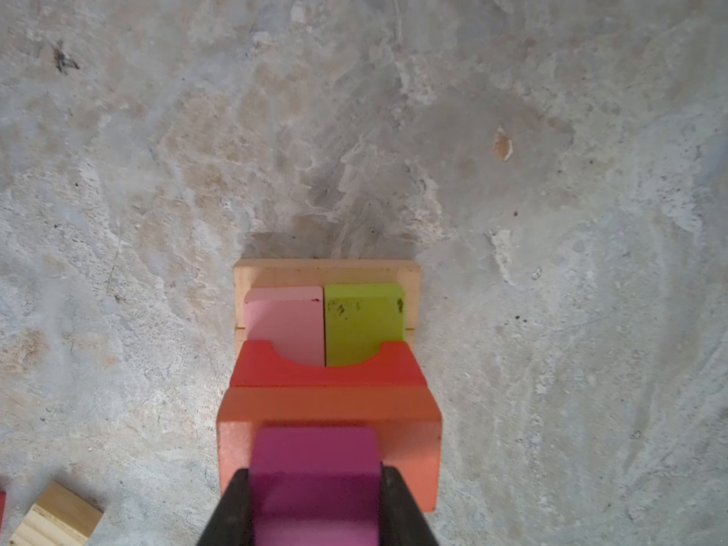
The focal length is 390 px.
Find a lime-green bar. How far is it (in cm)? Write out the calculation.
Position in the image: (365, 318)
Endpoints: (325, 325), (404, 324)
Size in pixels = √((404 - 325)² + (325 - 324)²) = 79 px
Actual size ≈ 2.9 cm
Depth = focal length × actual size / size in pixels = 390 × 2.9 / 79 = 14.3 cm
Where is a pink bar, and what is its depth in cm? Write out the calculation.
Position in the image: (285, 316)
Endpoints: (245, 327), (323, 326)
Size in pixels = √((323 - 245)² + (327 - 326)²) = 78 px
Actual size ≈ 2.9 cm
Depth = focal length × actual size / size in pixels = 390 × 2.9 / 78 = 14.5 cm
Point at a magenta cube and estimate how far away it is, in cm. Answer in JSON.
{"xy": [316, 467], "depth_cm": 8.7}
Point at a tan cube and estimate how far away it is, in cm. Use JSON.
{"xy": [58, 524], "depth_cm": 18.4}
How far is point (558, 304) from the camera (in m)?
0.173
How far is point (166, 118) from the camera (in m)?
0.155
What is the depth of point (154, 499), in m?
0.197
